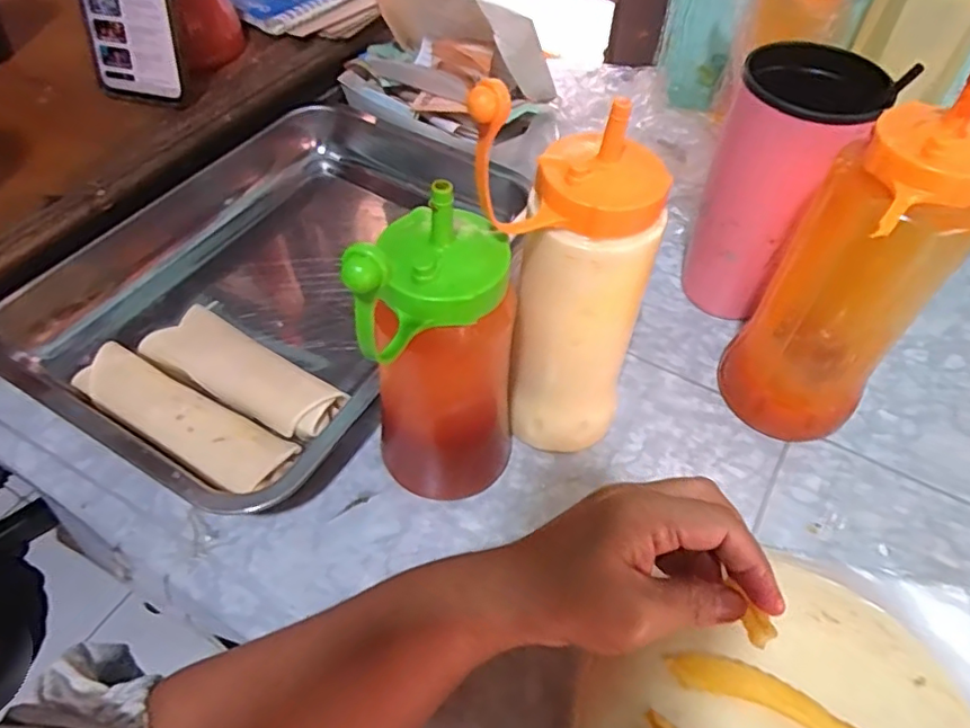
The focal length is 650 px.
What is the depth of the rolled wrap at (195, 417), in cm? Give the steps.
Endpoints: (83, 368), (272, 475)
Physical size ≈ 13.5 cm
Size in the image = √((272 - 83)² + (475 - 368)²) = 217 px
Depth = focal length × physical size / size in the image = 650 × 13.5 / 217 = 40.4 cm
